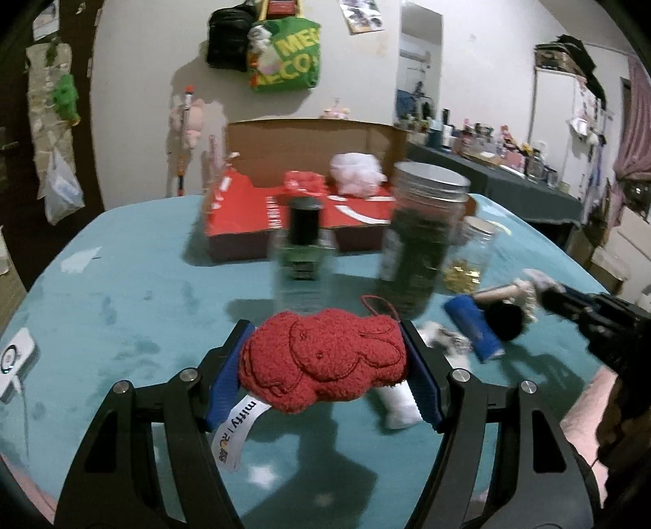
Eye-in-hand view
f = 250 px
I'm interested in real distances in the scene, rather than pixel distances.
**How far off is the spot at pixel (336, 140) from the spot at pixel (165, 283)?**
39.7 cm.

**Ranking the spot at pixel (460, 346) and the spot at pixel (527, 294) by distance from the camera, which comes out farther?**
The spot at pixel (527, 294).

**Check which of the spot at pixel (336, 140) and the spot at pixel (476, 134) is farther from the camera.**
The spot at pixel (476, 134).

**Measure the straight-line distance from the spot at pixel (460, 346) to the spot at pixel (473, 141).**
135.9 cm.

